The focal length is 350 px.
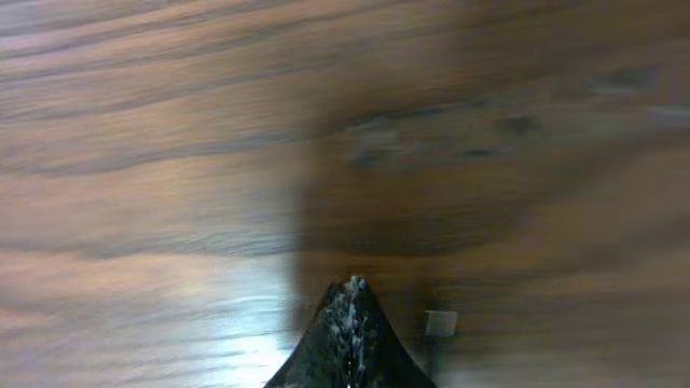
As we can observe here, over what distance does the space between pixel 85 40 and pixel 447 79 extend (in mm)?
98

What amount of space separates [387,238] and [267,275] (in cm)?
3.5

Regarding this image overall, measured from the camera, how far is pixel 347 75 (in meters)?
0.089

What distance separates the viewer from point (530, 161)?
8.7 cm

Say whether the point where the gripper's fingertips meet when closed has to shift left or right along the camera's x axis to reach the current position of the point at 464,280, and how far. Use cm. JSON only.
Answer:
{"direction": "right", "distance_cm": 3.2}

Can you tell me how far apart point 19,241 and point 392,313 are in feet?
0.370

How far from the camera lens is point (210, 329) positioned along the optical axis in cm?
10.1

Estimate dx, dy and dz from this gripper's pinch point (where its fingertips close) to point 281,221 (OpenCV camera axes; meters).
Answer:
(-0.016, -0.027, 0.001)

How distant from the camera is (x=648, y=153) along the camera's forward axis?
0.276ft

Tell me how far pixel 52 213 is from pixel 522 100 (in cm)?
13.4

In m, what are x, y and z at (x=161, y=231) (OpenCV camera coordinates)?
(-0.052, 0.011, 0.099)

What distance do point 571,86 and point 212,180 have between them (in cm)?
9.5

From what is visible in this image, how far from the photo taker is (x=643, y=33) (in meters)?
0.081

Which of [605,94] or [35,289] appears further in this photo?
[35,289]

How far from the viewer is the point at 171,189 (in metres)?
0.098

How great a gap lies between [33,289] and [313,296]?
0.284ft

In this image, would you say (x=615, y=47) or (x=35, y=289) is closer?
(x=615, y=47)

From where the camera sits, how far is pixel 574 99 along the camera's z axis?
0.277ft

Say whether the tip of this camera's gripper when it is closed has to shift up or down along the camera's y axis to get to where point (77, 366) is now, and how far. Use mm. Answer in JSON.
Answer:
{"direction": "down", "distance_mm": 19}

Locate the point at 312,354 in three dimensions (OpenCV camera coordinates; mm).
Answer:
(-5, 29, 62)

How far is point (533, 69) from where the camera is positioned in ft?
0.277

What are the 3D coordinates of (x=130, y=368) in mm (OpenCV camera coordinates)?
(-64, 54, 106)

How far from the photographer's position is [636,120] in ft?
0.274

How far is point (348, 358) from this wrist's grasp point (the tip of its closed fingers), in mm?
32
